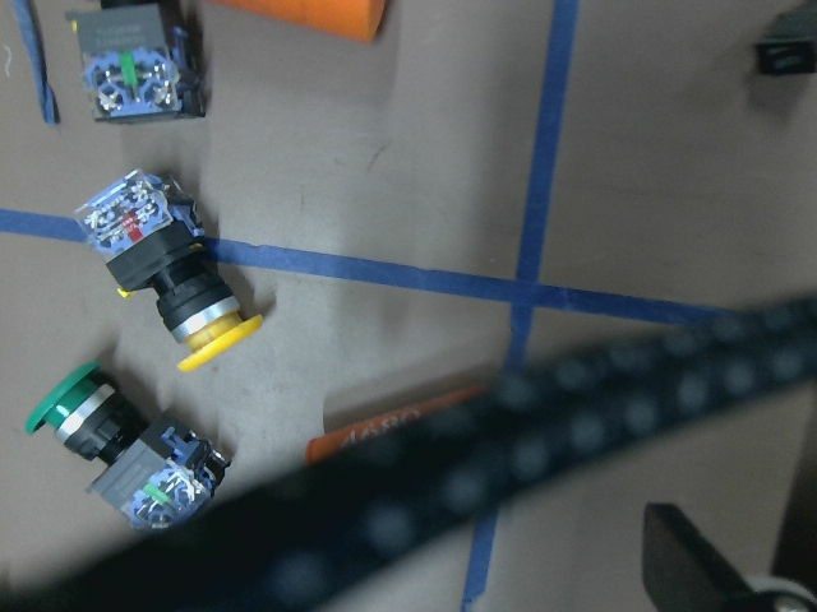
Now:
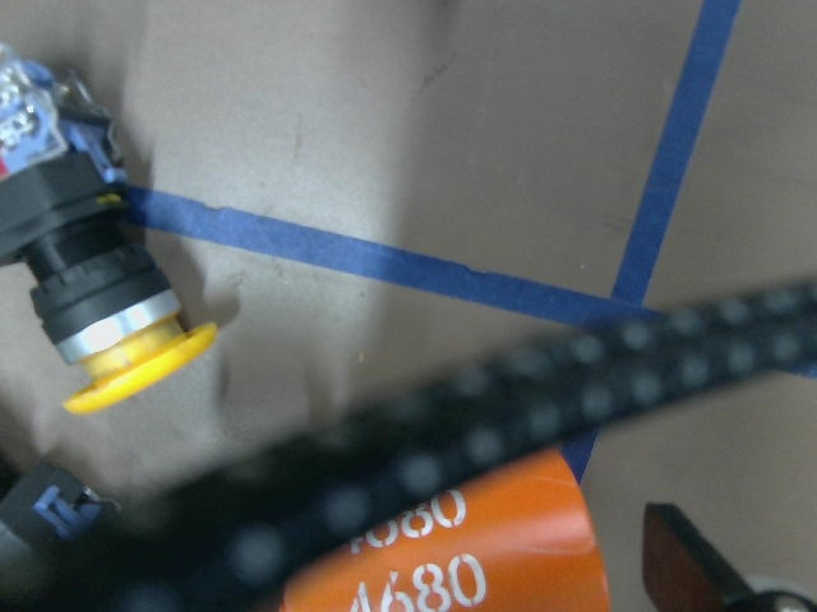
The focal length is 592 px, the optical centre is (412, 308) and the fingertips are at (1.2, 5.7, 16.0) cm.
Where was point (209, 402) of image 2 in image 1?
[263, 367]
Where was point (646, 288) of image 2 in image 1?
[539, 271]
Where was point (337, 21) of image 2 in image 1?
[318, 127]
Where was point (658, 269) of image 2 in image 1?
[543, 258]
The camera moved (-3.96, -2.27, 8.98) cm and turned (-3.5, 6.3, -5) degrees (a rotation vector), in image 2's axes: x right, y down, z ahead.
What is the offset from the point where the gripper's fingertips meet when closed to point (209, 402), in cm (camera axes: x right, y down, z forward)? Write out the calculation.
In image 1: (263, 367)
Lens distortion: small
Corrected for the turn = (263, 367) rotated by (3.5, -6.3, 5) degrees = (189, 316)
Shift in y = 316 - 402 = -86 px
Pixels from centre = 316 - 308 = 8 px
Depth = (focal length * move down - pixels from centre * move ahead) / shift = (592 * (-2.27) - 8 * 8.98) / (-86) = (-1343.84 - 71.84) / (-86) = -1415.68 / (-86) = 16.5 cm
Right of the camera = (x - centre x) * depth / focal length = (209 - 412) * 16.5 / 592 = -5.7 cm
Down from the camera = (y - centre y) * depth / focal length = (402 - 308) * 16.5 / 592 = 2.6 cm
Offset = (right, down, depth) - fingertips = (-5.7, 2.6, 16.5) - (1.2, 5.7, 16.0) = (-6.9, -3.1, 0.5) cm
Between the fingers? no
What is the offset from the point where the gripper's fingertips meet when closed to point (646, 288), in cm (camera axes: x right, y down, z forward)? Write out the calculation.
In image 1: (539, 271)
Lens distortion: small
Corrected for the turn = (539, 271) rotated by (3.5, -6.3, 5) degrees = (477, 244)
Shift in x = 477 - 646 = -169 px
Pixels from centre = 477 - 412 = 65 px
Depth = (focal length * move right - pixels from centre * move ahead) / shift = (592 * (-3.96) - 65 * 8.98) / (-169) = (-2344.32 - 583.7) / (-169) = -2928.02 / (-169) = 17.3 cm
Right of the camera = (x - centre x) * depth / focal length = (646 - 412) * 17.3 / 592 = 6.8 cm
Down from the camera = (y - centre y) * depth / focal length = (288 - 308) * 17.3 / 592 = -0.6 cm
Offset = (right, down, depth) - fingertips = (6.8, -0.6, 17.3) - (1.2, 5.7, 16.0) = (5.6, -6.3, 1.3) cm
Between the fingers? no
